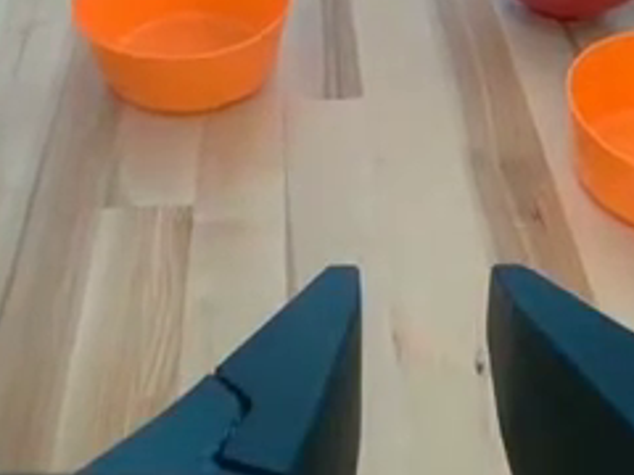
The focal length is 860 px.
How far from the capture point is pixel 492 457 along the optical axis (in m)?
0.325

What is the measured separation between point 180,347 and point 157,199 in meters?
0.089

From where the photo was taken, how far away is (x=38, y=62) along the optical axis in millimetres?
495

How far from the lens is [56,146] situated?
1.456 ft

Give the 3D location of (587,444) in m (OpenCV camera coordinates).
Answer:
(0.024, 0.018, 0.075)

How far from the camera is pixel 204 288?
380 millimetres

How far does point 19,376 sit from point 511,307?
29.5 centimetres

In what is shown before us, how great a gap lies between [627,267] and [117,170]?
25.0 centimetres

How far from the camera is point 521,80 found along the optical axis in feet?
1.580

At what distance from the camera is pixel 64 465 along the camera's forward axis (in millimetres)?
325

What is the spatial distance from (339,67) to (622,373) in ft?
1.410

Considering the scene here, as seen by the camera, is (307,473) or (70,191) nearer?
(307,473)

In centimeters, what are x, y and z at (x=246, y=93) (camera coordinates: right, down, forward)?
(-3.8, -7.9, 46.3)

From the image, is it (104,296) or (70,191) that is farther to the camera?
(70,191)

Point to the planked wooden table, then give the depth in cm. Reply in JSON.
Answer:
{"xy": [373, 180], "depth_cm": 42.5}

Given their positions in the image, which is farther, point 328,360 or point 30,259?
point 30,259

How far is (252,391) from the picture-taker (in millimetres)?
73

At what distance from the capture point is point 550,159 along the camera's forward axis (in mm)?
435
